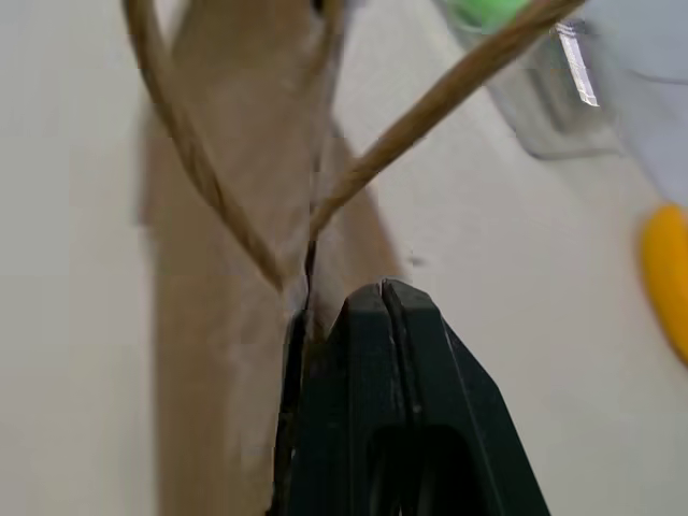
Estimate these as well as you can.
point x=633, y=283 or point x=489, y=409 nearer to camera
Point x=489, y=409 is closest.
Guess how far point x=454, y=141 is from the lens. In centimetres, please.
Around 34.1 centimetres.
Verify: point x=341, y=333 has smaller depth from the camera than point x=417, y=194. Return a boolean.
true
distance from camera to point x=476, y=200 (centimetres)?
Roughly 32.5 centimetres from the viewpoint.
Determine the distance from point x=476, y=200 to point x=633, y=283. In centimetres, please.
Somewhere around 17.8 centimetres.
